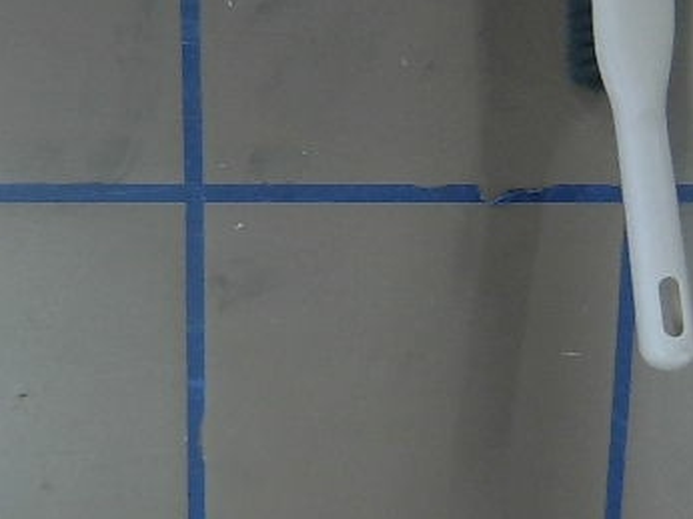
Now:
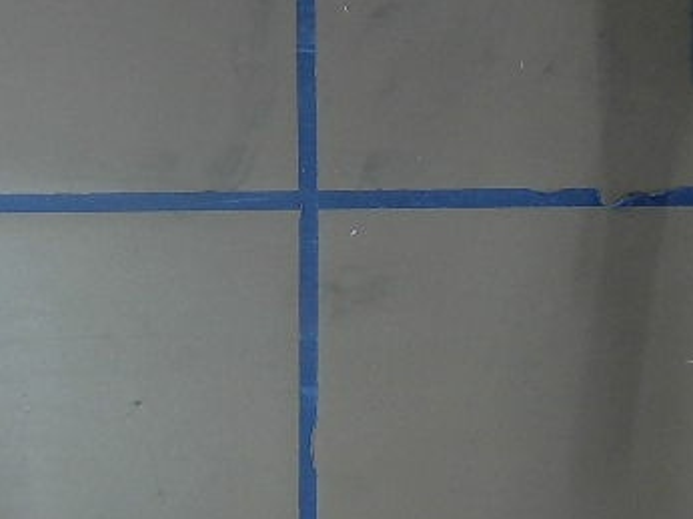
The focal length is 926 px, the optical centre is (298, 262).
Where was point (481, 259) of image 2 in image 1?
[365, 253]
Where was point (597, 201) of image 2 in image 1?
[478, 197]
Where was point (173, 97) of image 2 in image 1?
[56, 88]
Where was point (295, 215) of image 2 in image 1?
[181, 207]
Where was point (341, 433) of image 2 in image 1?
[228, 425]
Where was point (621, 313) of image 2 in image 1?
[501, 306]
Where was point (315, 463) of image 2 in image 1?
[202, 455]
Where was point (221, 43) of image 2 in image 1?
[105, 34]
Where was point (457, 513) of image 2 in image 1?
[342, 502]
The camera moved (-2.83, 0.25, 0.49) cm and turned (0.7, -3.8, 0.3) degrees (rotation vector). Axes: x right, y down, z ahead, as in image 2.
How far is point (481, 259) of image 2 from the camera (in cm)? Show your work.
Same point in image 1: (365, 253)
Lens distortion: small
With the camera's turn undone = (365, 253) rotated by (-0.7, 3.8, -0.3) degrees = (427, 264)
Parallax in x = 427 - 481 = -54 px
Pixels from centre = 427 - 298 = 129 px
Depth = (focal length × move right - pixels from centre × move ahead) / parallax = (926 × (-2.83) - 129 × 0.49) / (-54) = (-2620.58 - 63.21) / (-54) = -2683.79 / (-54) = 49.7 cm
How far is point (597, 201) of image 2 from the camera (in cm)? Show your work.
Same point in image 1: (478, 197)
Lens distortion: small
With the camera's turn undone = (478, 197) rotated by (-0.7, 3.8, -0.3) degrees = (542, 206)
Parallax in x = 542 - 597 = -55 px
Pixels from centre = 542 - 298 = 244 px
Depth = (focal length × move right - pixels from centre × move ahead) / parallax = (926 × (-2.83) - 244 × 0.49) / (-55) = (-2620.58 - 119.56) / (-55) = -2740.14 / (-55) = 49.8 cm
